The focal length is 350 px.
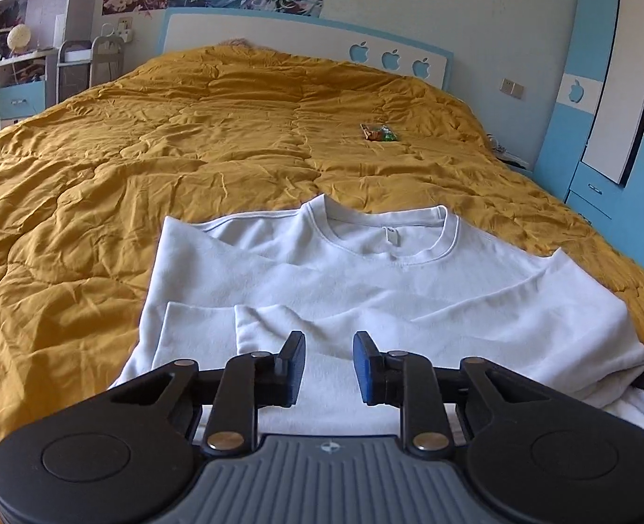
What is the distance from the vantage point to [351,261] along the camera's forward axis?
13.63 inches

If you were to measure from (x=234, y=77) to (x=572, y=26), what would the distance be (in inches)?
81.59

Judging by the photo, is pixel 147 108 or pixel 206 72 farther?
pixel 206 72

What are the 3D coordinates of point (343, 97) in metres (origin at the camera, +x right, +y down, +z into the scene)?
(0.086, -0.667, 1.317)

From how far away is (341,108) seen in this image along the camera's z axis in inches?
49.31

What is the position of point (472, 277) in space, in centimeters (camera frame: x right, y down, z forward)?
(15.9, 1.7, 34.9)

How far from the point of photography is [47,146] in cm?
52.1

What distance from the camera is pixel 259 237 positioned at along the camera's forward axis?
356mm

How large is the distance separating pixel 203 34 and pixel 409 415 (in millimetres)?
1893

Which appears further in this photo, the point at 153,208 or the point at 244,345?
the point at 153,208

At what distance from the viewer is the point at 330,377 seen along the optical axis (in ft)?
0.70

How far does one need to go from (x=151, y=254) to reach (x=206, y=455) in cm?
27.8

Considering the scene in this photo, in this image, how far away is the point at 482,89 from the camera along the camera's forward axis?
1.67 meters

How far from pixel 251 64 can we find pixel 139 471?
4.865 feet

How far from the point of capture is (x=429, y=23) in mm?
1479

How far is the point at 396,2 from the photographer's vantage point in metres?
1.42

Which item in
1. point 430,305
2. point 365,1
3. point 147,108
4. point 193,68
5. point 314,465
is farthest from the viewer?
point 365,1
